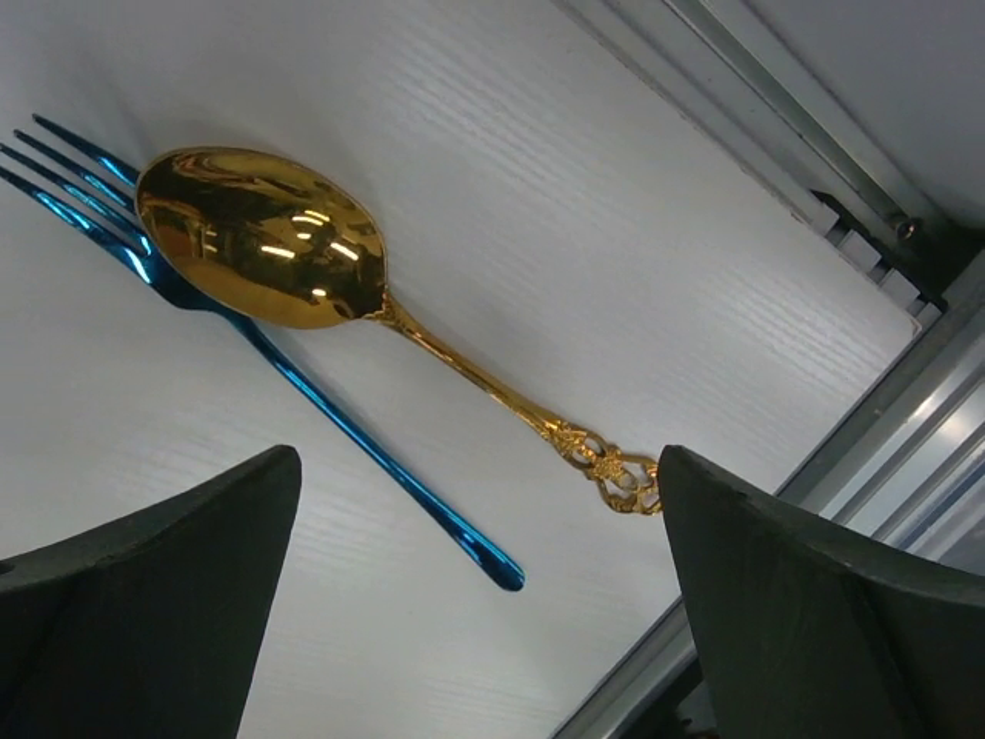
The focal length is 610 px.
Measured from the fingertips, the spoon is seventy-three millimetres away.
Measured from the fingertips, the blue fork is one hundred seventeen millimetres away.
